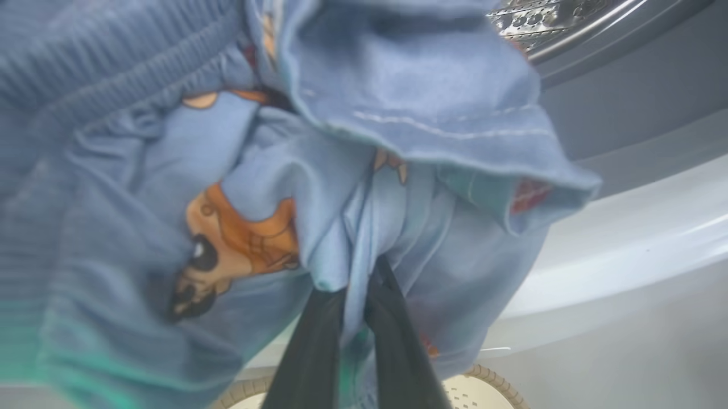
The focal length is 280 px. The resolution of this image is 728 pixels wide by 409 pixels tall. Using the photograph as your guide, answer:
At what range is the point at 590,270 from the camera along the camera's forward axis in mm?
156

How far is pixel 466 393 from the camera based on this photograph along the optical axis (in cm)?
27.5

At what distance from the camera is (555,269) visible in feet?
0.519

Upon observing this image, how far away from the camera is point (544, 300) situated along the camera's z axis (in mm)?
167

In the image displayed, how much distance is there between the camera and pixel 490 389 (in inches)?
10.14

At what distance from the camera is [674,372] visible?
17.64 inches
